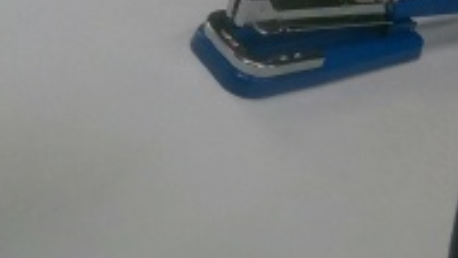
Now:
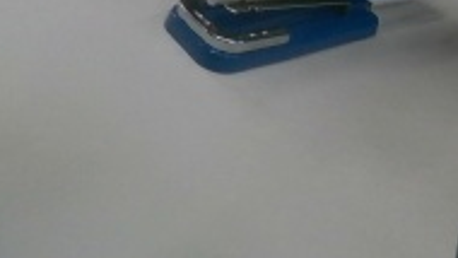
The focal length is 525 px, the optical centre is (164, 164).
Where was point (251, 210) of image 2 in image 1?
[273, 256]
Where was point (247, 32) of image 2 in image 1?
[277, 55]
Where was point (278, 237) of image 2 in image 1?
out of view
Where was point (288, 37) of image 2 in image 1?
[322, 60]
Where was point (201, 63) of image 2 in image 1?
[227, 88]
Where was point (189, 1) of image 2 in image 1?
[216, 20]
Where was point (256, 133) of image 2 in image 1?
[283, 167]
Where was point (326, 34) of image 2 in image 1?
[365, 57]
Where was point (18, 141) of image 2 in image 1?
[25, 170]
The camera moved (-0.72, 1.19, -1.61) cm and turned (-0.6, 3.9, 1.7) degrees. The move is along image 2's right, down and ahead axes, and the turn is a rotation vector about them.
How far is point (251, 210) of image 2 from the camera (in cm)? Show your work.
In image 1: (273, 256)
Lens distortion: small
With the camera's turn undone = (273, 256) rotated by (0.6, -3.9, -1.7) degrees = (239, 247)
Shift in y = 247 - 210 = 37 px
Pixels from centre = 247 - 164 = 83 px
Depth = (focal length · move down - pixels from centre · move ahead) / shift = (525 · 1.19 - 83 · (-1.61)) / 37 = (624.75 - (-133.63)) / 37 = 758.38 / 37 = 20.5 cm
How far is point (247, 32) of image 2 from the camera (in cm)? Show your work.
In image 1: (277, 55)
Lens distortion: small
With the camera's turn undone = (277, 55) rotated by (0.6, -3.9, -1.7) degrees = (237, 48)
Shift in y = 48 - 32 = 16 px
Pixels from centre = 48 - 164 = -116 px
Depth = (focal length · move down - pixels from centre · move ahead) / shift = (525 · 1.19 - (-116) · (-1.61)) / 16 = (624.75 - 186.76) / 16 = 437.99 / 16 = 27.4 cm
